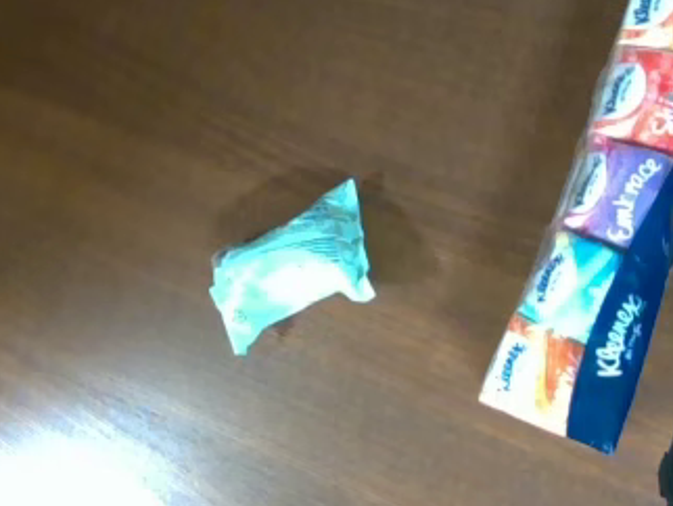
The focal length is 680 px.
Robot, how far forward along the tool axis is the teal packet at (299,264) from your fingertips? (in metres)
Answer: Roughly 0.301 m ahead of the tips.
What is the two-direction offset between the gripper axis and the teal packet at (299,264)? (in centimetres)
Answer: It's 2.3 cm to the left and 14.5 cm down.
